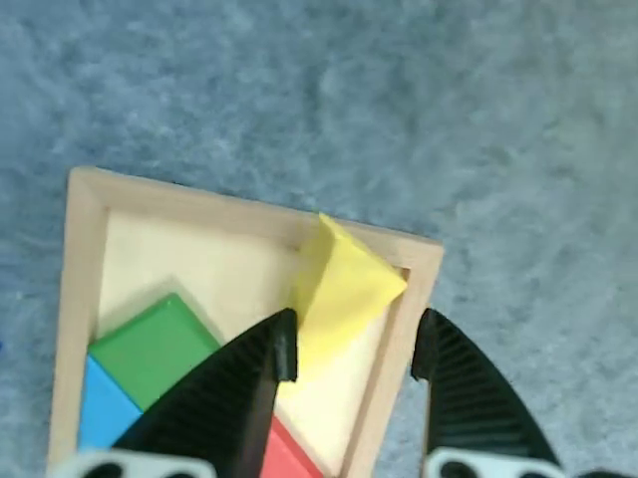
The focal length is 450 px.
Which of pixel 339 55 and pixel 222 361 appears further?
pixel 339 55

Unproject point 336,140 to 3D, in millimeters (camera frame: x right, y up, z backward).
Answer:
(2, 32, -145)

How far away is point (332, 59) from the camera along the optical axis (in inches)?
5.42

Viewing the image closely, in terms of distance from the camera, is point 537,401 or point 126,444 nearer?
point 126,444

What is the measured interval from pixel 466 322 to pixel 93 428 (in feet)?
0.461

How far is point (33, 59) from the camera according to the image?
0.133 m

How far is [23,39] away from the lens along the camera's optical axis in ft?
0.432

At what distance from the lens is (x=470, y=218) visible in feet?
0.509

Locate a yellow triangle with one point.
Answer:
(341, 289)

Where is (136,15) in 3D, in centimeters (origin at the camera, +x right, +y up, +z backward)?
(-5.6, 6.5, -13.1)

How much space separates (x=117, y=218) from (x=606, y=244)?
0.169 meters

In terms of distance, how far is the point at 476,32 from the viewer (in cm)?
13.7

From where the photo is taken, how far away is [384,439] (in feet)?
0.593

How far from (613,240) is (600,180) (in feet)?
0.075

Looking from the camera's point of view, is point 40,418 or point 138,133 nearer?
point 138,133

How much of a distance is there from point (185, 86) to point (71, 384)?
110 millimetres

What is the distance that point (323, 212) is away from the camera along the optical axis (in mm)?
152

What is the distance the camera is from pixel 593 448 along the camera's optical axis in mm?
186
